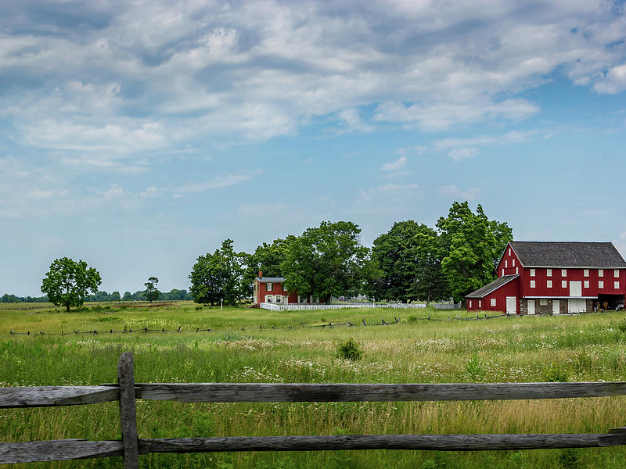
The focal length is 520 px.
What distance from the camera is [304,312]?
75.2 metres

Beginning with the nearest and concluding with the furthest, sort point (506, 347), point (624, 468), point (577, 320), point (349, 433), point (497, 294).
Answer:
point (624, 468) → point (349, 433) → point (506, 347) → point (577, 320) → point (497, 294)

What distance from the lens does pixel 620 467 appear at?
6976mm

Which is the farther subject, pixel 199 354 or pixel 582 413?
pixel 199 354

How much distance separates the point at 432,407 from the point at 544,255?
67425 mm

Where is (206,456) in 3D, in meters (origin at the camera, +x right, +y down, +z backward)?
(-1.46, 3.05, -7.17)

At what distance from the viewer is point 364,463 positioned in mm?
6833

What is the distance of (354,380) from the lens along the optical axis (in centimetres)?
1213

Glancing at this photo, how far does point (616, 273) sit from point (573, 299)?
6.96 meters

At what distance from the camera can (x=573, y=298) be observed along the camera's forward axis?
69.4 meters

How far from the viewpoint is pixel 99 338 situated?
103 ft

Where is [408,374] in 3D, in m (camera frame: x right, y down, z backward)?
(2.37, 3.51, -13.12)

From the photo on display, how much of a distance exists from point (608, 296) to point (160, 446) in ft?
254

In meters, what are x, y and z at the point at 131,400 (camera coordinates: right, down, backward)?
(-2.00, 1.83, -5.73)

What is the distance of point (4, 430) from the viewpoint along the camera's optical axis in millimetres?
8147

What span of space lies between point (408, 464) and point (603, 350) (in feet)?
42.5

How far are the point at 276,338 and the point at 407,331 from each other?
936 centimetres

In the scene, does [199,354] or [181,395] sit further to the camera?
[199,354]

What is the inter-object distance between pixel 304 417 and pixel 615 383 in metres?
4.71

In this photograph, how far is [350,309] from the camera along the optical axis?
7285 centimetres

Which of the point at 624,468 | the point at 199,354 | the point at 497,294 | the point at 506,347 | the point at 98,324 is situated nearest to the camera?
the point at 624,468

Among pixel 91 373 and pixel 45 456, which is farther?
pixel 91 373

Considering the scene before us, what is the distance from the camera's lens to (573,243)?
72.8 m
